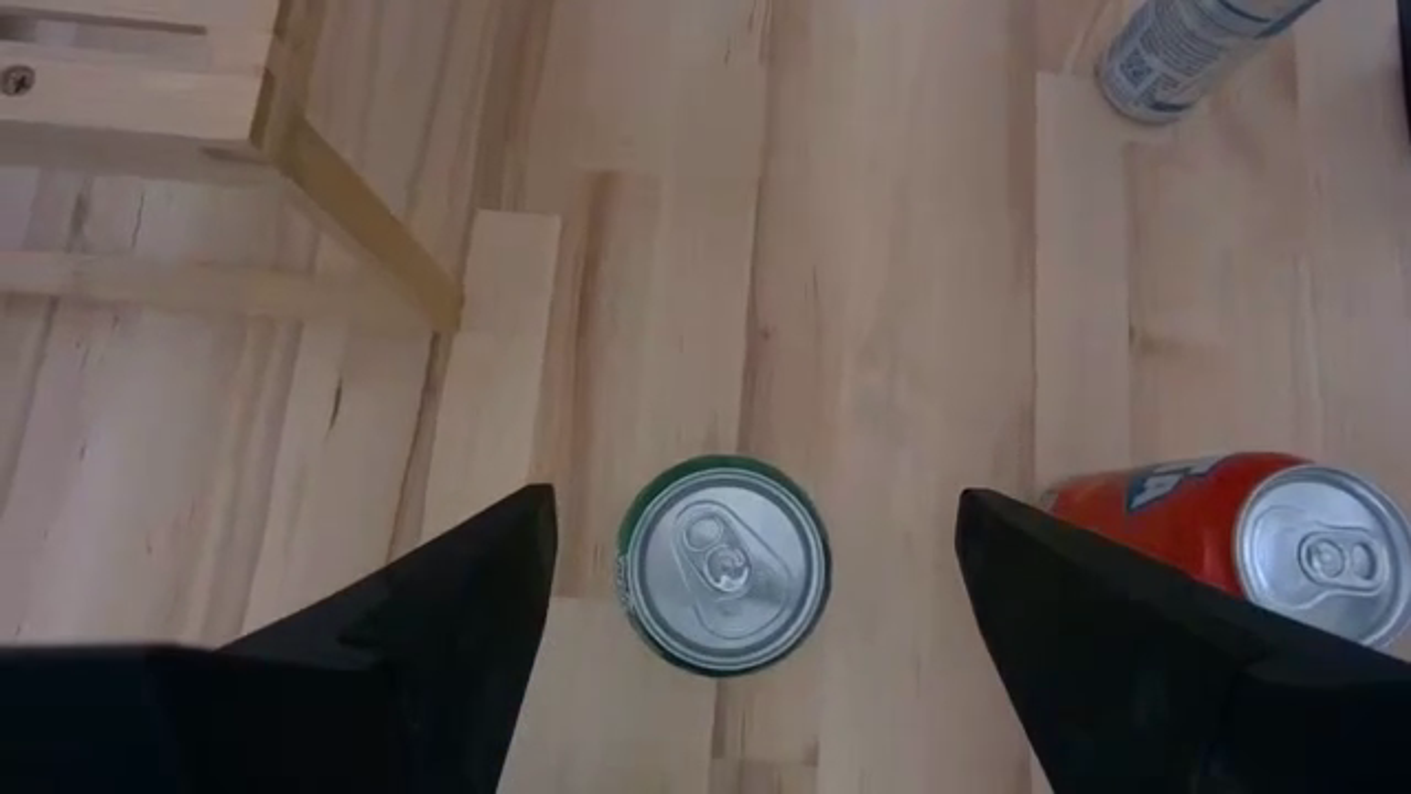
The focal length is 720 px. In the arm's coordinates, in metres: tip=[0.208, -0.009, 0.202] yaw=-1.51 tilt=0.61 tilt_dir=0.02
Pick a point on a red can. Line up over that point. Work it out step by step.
Red can: pixel (1235, 541)
Where the gripper would land: (741, 558)
Offset right in the picture ≈ 0.146 m
Offset up in the picture ≈ 0.004 m
Picture right, in the arm's axes = (cos(yaw), sin(yaw)) = (cos(-1.51), sin(-1.51)) = (0.061, -0.998)
Picture up, in the arm's axes = (-sin(yaw), cos(yaw)) = (0.998, 0.061)
Move = offset right · picture right + offset up · picture up = 0.146 · (0.061, -0.998) + 0.004 · (0.998, 0.061) = (0.013, -0.145) m
Goal = tip + move = (0.208, -0.009) + (0.013, -0.145) = (0.221, -0.154) m
Length of the move = √(0.013² + (-0.145)²) = 0.146 m
Lined up before moving (within 0.02 m)? 0.146 ≥ 0.02, so no
